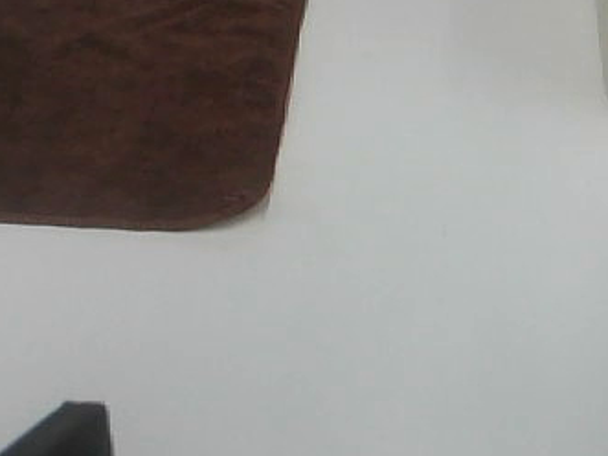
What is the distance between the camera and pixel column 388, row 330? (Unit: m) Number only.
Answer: 0.40
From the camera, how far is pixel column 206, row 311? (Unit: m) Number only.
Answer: 0.42
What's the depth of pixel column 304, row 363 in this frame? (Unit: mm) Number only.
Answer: 398
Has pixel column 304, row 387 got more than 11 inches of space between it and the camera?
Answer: yes
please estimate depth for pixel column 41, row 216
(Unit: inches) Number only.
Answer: 18
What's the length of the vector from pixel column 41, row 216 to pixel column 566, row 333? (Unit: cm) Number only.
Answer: 25
